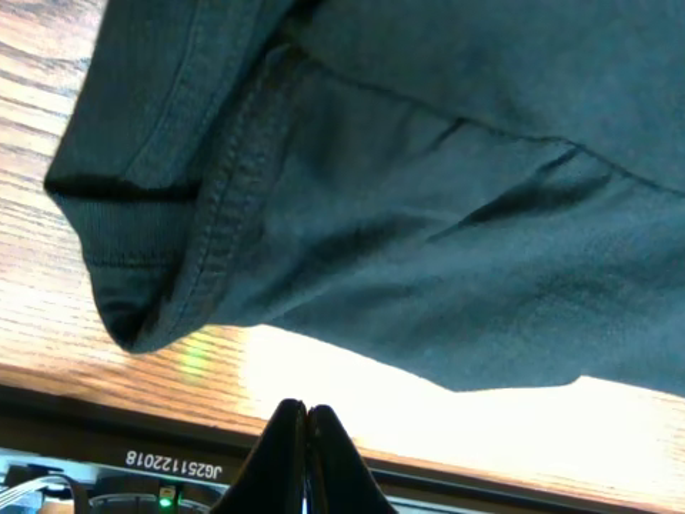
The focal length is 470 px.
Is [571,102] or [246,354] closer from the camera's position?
[571,102]

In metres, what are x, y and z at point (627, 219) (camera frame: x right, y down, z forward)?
(0.081, -0.011, 0.137)

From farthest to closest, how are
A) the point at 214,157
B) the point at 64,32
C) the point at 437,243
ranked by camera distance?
the point at 437,243, the point at 214,157, the point at 64,32

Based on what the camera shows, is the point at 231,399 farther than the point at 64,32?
Yes

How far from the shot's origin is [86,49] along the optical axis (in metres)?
0.097

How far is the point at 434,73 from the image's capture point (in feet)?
0.352

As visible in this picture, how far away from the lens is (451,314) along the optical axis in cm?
16.7

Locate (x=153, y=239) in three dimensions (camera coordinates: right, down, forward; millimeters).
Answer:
(-55, -5, 131)

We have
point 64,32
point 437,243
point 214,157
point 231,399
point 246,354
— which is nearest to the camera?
point 64,32

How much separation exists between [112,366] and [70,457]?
0.049 m

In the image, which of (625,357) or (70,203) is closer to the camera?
(70,203)

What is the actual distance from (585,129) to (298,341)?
0.119 m

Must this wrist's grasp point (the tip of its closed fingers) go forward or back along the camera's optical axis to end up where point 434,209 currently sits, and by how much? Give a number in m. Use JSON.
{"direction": "forward", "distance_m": 0.034}

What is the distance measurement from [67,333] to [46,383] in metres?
0.048

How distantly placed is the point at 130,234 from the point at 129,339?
47mm

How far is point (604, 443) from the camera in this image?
25.4cm

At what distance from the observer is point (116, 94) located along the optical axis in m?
0.103

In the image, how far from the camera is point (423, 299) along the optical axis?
162 millimetres

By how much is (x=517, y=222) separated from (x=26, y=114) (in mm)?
131

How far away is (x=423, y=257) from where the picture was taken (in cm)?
14.2

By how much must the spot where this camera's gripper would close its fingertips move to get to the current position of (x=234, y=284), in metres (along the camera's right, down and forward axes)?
(-0.027, -0.025, 0.051)

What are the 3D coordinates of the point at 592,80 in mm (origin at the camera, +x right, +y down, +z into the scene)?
(57, -40, 109)

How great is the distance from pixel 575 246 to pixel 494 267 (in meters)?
0.024

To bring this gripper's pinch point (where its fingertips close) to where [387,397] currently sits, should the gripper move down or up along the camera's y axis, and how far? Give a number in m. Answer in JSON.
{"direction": "down", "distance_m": 0.030}

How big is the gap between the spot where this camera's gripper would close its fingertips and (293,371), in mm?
105

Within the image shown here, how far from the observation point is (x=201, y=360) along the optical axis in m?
0.190

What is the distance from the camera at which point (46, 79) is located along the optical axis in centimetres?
10.2
